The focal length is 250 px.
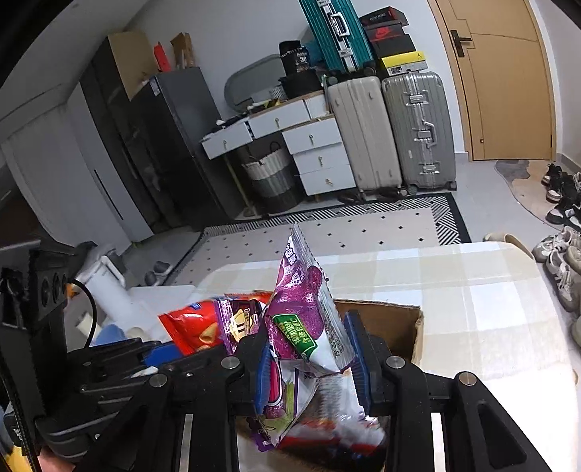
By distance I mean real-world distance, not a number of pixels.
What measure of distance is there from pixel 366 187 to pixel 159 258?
215.8 cm

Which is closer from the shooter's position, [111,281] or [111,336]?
[111,336]

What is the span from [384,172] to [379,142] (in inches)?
8.69

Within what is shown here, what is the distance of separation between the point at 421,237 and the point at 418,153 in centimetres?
61.5

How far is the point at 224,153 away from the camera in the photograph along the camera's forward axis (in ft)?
6.637

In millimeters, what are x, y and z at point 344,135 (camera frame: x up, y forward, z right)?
(688, 1536, 351)

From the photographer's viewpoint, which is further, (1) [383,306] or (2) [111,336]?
(2) [111,336]

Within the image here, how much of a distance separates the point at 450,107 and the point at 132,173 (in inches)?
133.02

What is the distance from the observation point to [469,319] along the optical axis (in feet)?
0.869

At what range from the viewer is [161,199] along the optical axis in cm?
255.9

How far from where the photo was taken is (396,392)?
6.0cm

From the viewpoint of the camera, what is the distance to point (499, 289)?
0.274 m

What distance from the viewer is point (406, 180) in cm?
156.4

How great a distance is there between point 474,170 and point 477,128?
425 mm

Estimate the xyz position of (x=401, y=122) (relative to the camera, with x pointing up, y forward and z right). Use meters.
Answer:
(0.748, 1.341, 0.694)

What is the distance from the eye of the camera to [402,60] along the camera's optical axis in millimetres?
1158

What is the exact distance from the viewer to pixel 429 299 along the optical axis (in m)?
0.325

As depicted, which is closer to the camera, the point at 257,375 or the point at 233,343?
the point at 257,375

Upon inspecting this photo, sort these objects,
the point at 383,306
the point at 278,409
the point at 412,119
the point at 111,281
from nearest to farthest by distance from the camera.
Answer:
1. the point at 278,409
2. the point at 383,306
3. the point at 111,281
4. the point at 412,119

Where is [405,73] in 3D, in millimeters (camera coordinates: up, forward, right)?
(1056, 1176, 694)

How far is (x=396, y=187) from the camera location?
1.626 meters

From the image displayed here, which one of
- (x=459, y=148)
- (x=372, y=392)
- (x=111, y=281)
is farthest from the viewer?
(x=459, y=148)

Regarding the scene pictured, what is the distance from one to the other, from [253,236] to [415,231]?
47.28 inches
